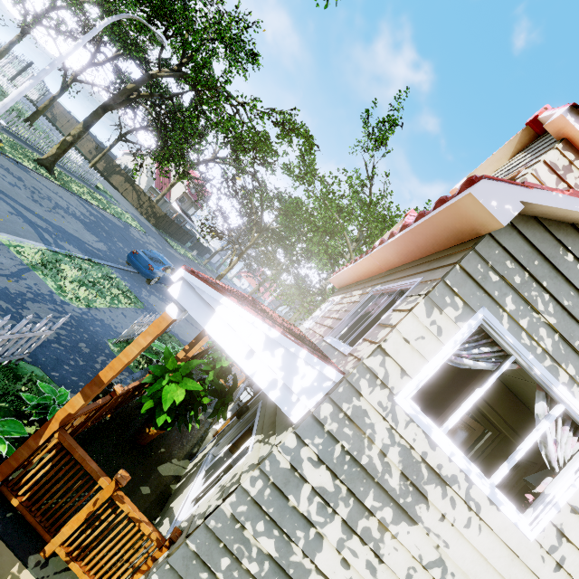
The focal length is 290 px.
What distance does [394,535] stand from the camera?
9.61 ft

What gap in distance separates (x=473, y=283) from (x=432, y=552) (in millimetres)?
2796

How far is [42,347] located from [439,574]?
7357 mm

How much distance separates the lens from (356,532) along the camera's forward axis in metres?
2.92

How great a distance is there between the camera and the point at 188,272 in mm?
3062

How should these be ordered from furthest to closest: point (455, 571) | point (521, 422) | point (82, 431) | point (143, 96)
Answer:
point (143, 96) > point (521, 422) > point (82, 431) > point (455, 571)

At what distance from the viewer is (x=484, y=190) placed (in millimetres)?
2936

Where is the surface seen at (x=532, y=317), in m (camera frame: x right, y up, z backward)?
(2.64, -0.31, -3.15)

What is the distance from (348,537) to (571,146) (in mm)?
5434

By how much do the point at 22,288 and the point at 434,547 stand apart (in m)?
9.10

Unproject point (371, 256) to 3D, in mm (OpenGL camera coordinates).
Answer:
(1760, 710, -6223)

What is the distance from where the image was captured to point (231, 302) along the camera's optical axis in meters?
3.05

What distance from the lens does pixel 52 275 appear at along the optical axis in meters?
8.38

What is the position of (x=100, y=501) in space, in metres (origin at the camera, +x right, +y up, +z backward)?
(-1.97, -2.21, -3.02)

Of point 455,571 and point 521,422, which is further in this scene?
point 521,422

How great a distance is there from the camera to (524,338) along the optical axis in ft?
10.3

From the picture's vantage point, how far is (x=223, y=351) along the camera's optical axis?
787cm

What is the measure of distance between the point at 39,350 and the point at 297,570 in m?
6.02

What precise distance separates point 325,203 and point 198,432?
1414cm

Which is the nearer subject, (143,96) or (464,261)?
(464,261)

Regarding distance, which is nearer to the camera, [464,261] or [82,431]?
[464,261]

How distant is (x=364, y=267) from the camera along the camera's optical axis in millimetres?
7105

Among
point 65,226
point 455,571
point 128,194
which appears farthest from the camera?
point 128,194
